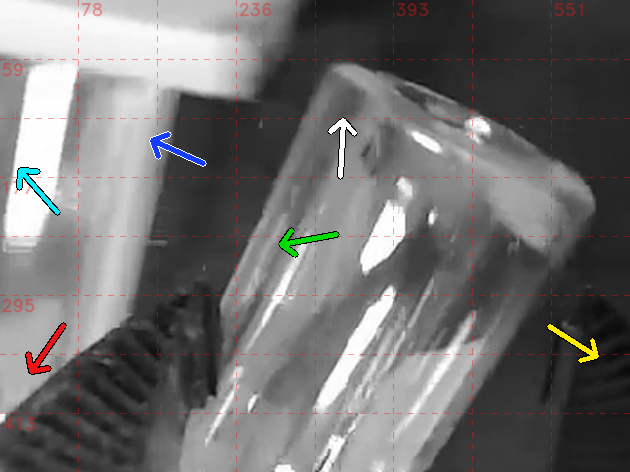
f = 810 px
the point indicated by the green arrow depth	148 mm.
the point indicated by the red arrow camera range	150 mm.
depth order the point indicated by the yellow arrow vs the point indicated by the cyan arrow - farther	The point indicated by the cyan arrow.
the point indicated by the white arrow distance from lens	140 mm.
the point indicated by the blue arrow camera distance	138 mm.
